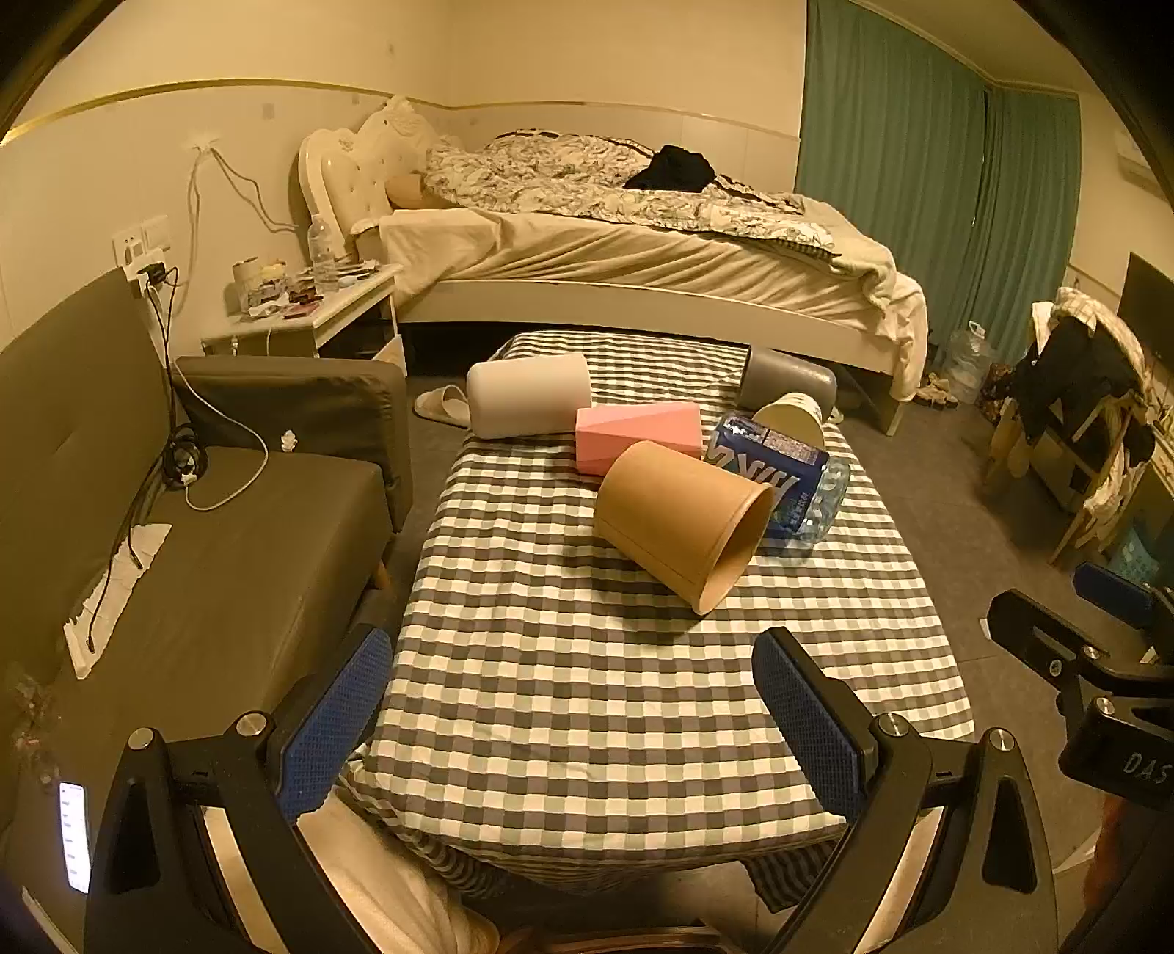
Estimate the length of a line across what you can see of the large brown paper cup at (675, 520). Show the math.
True size ~ 7.1 cm
Opposite edges: (650, 572), (705, 463)
Apparent size = sqrt((705 - 650)**2 + (572 - 463)**2) = 122 px
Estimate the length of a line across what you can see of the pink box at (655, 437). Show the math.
True size ~ 9.5 cm
Opposite edges: (576, 441), (702, 435)
Apparent size = sqrt((702 - 576)**2 + (441 - 435)**2) = 126 px
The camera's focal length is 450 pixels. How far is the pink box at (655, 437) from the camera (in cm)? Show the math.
Distance = focal length * true size / apparent size = 450 * 9.5 / 126 = 33.9 cm
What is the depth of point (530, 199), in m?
1.212
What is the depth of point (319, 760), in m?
0.067
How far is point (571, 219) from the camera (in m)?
1.145
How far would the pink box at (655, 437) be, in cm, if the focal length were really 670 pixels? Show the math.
Distance = focal length * true size / apparent size = 670 * 9.5 / 126 = 50.5 cm
